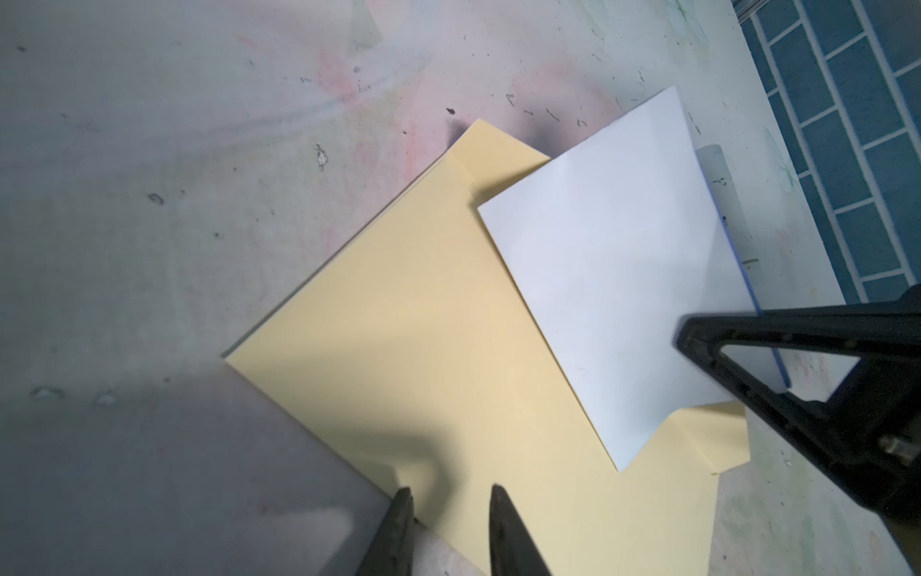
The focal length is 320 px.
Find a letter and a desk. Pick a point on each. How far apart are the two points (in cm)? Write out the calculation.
Letter: pixel (613, 299), depth ≈ 14.0 cm
Desk: pixel (149, 149), depth ≈ 8.9 cm
Gap in the image plane ≈ 15.8 cm
Depth gap = 14.0 − 8.9 = 5.1 cm
Distance = √(gap in the image plane² + depth gap²) = √(15.8² + 5.1²) = 16.6 cm
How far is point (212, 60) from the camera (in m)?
0.101
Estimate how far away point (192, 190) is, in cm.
9.1
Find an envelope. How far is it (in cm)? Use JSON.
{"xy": [423, 373], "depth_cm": 11.0}
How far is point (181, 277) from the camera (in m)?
0.086
